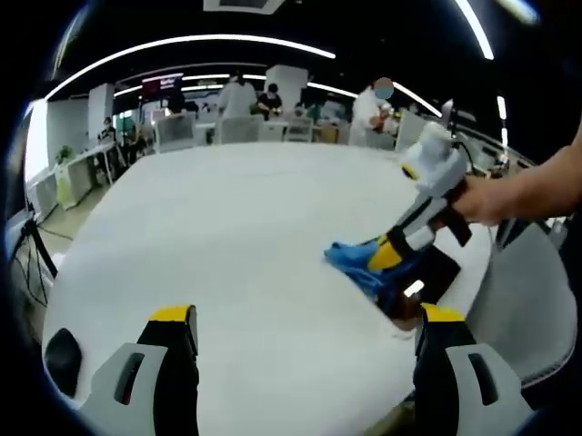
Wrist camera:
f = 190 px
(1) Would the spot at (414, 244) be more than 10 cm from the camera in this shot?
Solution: yes
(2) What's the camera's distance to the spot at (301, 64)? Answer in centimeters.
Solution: 313.1 cm
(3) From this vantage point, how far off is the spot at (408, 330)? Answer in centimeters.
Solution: 17.9 cm
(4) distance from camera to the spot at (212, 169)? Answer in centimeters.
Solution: 59.9 cm
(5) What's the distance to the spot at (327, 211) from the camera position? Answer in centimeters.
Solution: 41.9 cm
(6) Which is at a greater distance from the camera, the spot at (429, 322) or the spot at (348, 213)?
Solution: the spot at (348, 213)
